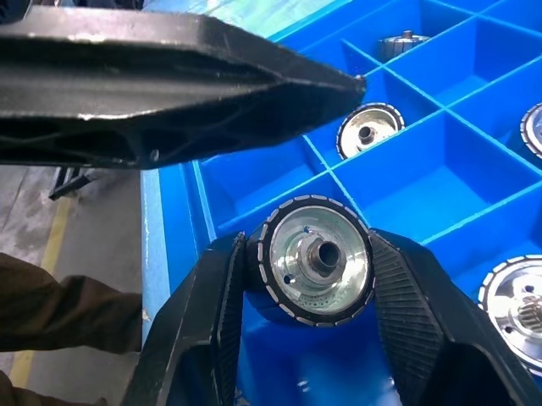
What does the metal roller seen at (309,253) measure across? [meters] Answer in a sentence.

For the metal roller seen at (309,253), the width is 0.03 m.

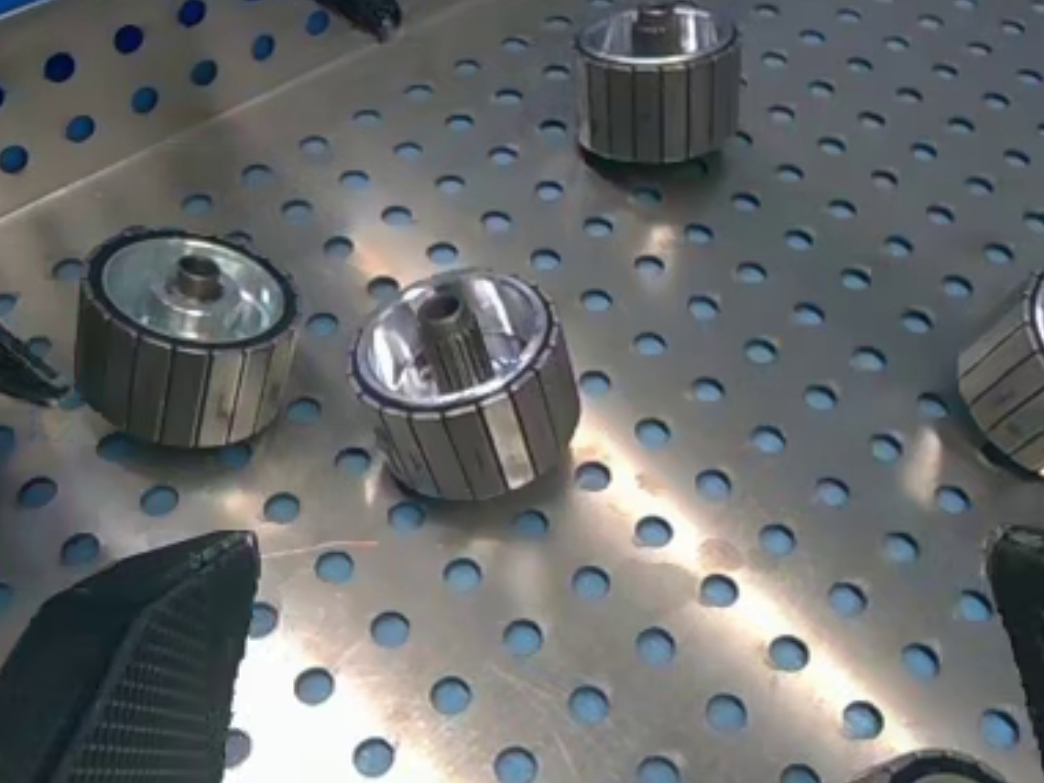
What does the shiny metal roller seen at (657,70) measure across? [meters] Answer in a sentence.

For the shiny metal roller seen at (657,70), the width is 0.04 m.

